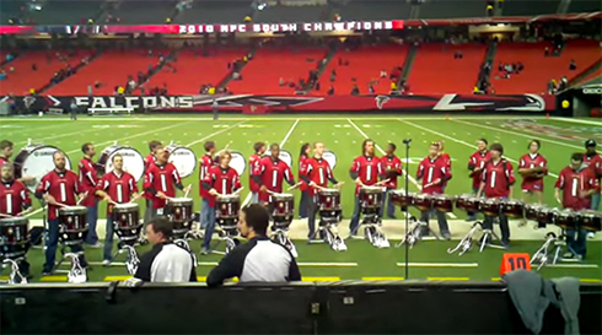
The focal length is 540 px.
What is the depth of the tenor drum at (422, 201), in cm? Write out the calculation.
Endpoints: (413, 202), (432, 202)
Actual span ≈ 30.2 cm
Span in the image = 432 − 413 = 19 px
Depth = focal length × actual span ÷ span in the image = 540 × 30.2 ÷ 19 = 858.3 cm
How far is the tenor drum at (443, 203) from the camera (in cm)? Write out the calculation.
Endpoints: (433, 203), (453, 203)
Actual span ≈ 32.4 cm
Span in the image = 453 − 433 = 20 px
Depth = focal length × actual span ÷ span in the image = 540 × 32.4 ÷ 20 = 874.8 cm
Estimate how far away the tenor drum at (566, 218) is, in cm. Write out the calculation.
Endpoints: (553, 218), (579, 218)
Actual span ≈ 35.1 cm
Span in the image = 579 − 553 = 26 px
Depth = focal length × actual span ÷ span in the image = 540 × 35.1 ÷ 26 = 729.0 cm
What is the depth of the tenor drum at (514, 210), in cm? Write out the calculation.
Endpoints: (501, 208), (523, 208)
Actual span ≈ 33.3 cm
Span in the image = 523 − 501 = 22 px
Depth = focal length × actual span ÷ span in the image = 540 × 33.3 ÷ 22 = 817.4 cm
